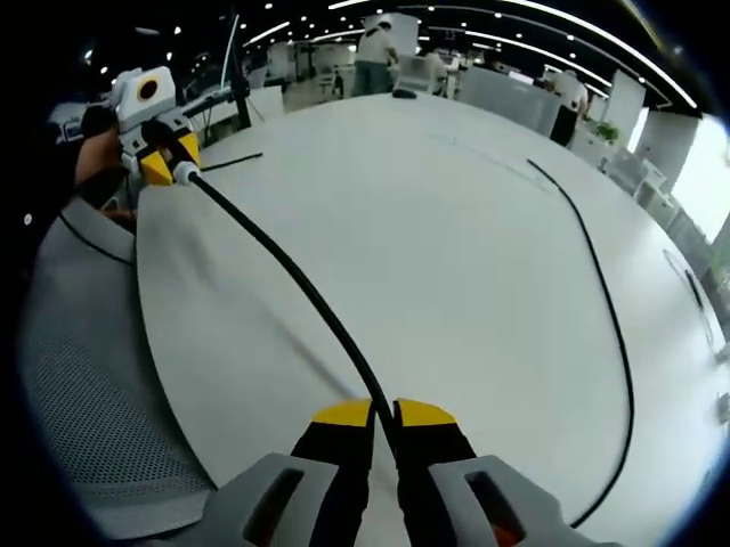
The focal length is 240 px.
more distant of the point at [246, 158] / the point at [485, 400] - The point at [246, 158].
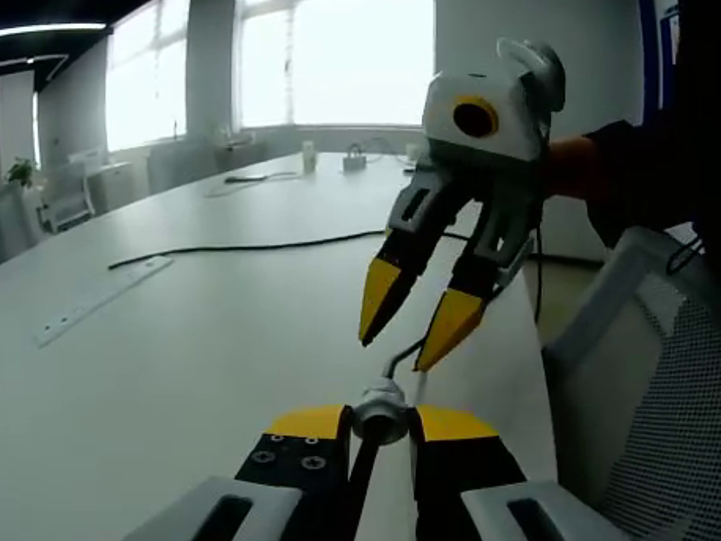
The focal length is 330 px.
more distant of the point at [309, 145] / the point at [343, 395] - The point at [309, 145].
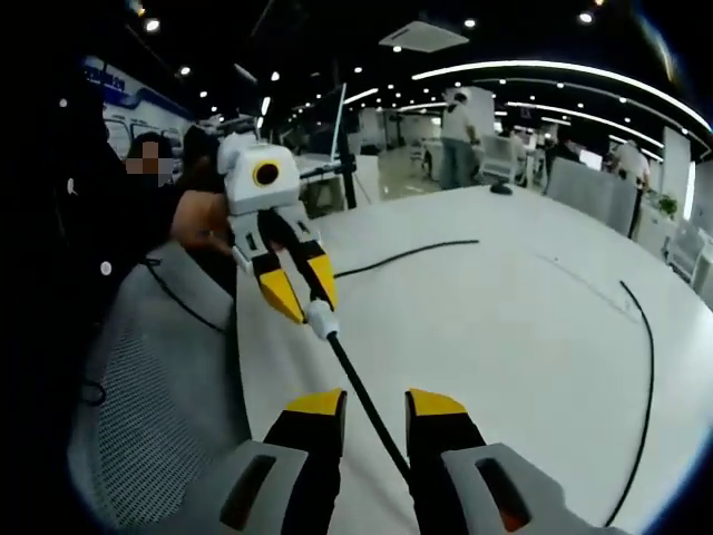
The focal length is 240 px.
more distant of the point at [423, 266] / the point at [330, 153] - The point at [330, 153].
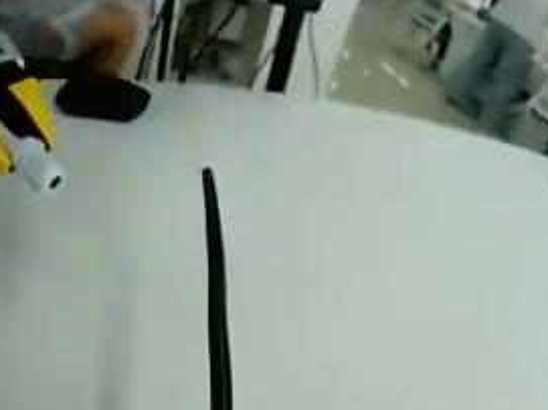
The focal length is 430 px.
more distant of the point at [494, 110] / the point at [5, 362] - The point at [494, 110].
